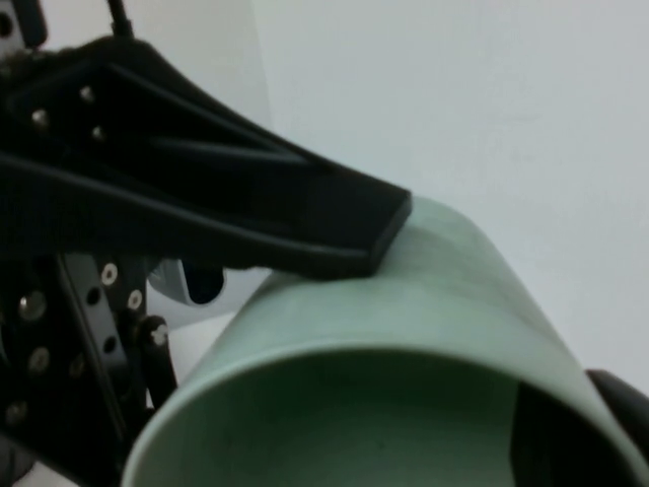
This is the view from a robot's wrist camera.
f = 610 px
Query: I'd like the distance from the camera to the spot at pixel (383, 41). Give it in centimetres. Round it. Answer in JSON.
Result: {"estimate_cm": 69}
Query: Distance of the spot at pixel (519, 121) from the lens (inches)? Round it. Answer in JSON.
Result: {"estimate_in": 24}
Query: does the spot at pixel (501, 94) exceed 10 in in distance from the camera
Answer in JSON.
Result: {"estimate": true}
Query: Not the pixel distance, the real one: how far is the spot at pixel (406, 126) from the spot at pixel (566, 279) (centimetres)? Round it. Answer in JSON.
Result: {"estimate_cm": 24}
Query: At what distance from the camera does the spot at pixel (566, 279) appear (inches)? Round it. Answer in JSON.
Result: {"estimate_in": 25}
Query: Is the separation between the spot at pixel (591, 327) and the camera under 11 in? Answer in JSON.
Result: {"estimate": false}
